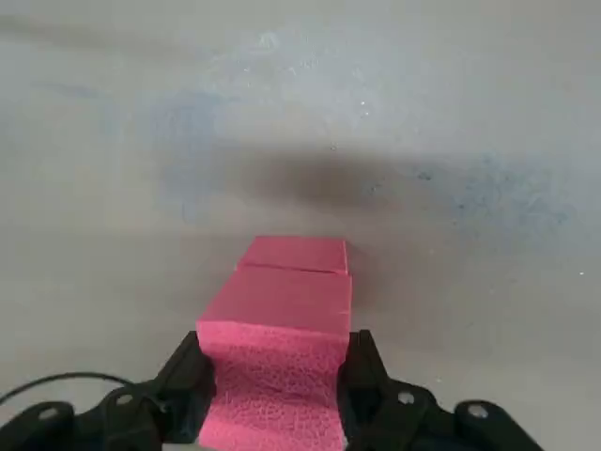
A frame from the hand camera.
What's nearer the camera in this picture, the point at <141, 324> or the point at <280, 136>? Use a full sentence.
Of the point at <141, 324> and the point at <280, 136>, nearest the camera position is the point at <280, 136>.
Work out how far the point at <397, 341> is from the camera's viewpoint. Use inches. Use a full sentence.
The point at <397, 341> lies at roughly 10.6 inches from the camera.
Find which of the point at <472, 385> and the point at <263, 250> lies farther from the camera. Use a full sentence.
Between the point at <472, 385> and the point at <263, 250>, the greater distance from the camera belongs to the point at <472, 385>.
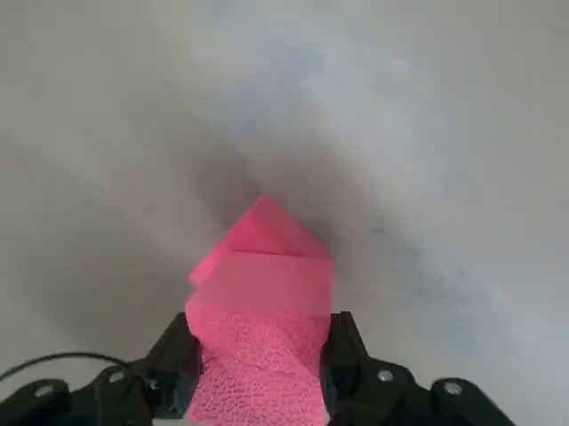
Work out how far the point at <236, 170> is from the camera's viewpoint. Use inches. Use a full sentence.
The point at <236, 170> lies at roughly 9.8 inches from the camera.
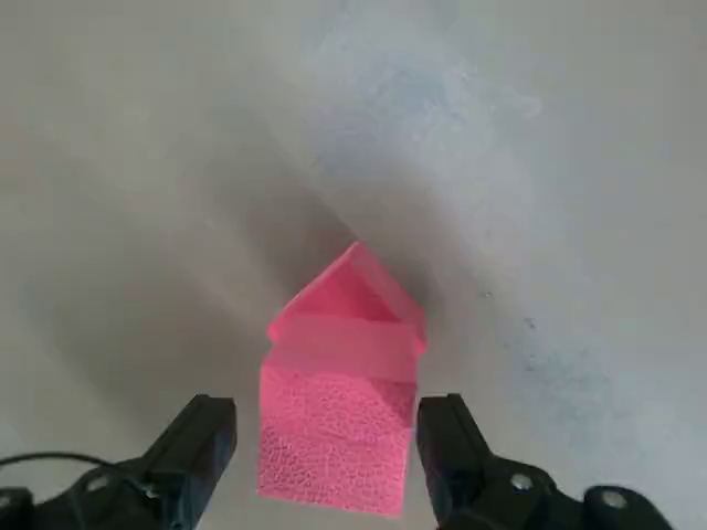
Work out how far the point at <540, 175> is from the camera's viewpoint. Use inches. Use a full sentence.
The point at <540, 175> lies at roughly 9.7 inches from the camera.
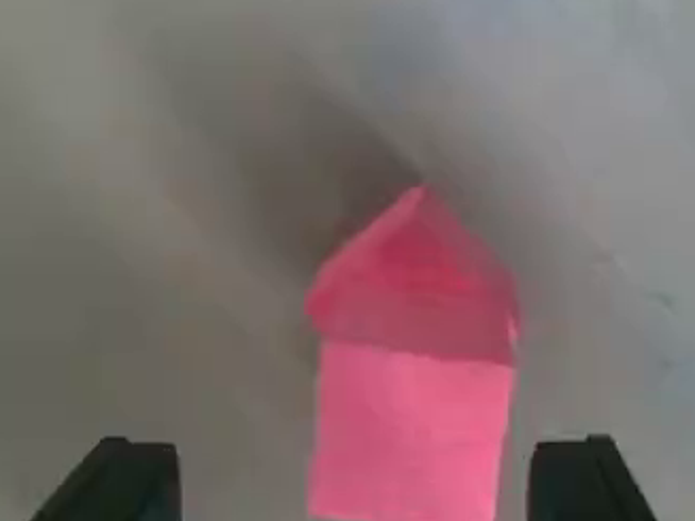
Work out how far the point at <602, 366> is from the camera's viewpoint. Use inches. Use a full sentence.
The point at <602, 366> lies at roughly 14.5 inches from the camera.
